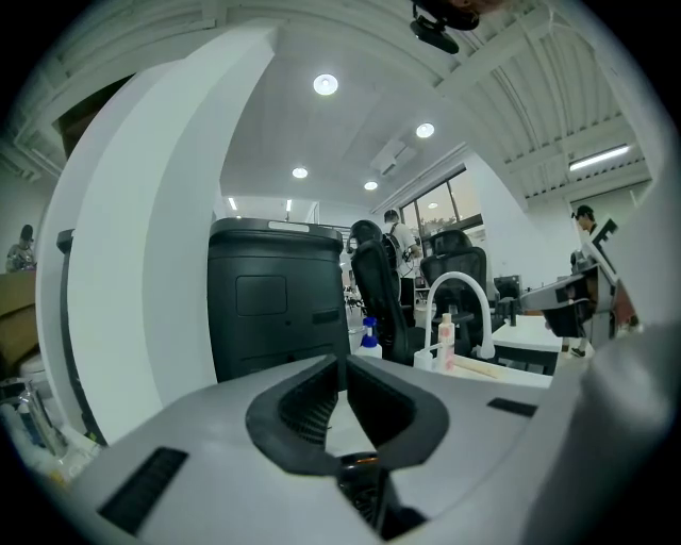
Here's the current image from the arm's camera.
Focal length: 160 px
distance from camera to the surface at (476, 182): 3.59 m
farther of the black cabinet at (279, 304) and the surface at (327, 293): The surface at (327, 293)
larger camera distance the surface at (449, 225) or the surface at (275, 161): The surface at (449, 225)
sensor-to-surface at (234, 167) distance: 3.86 m
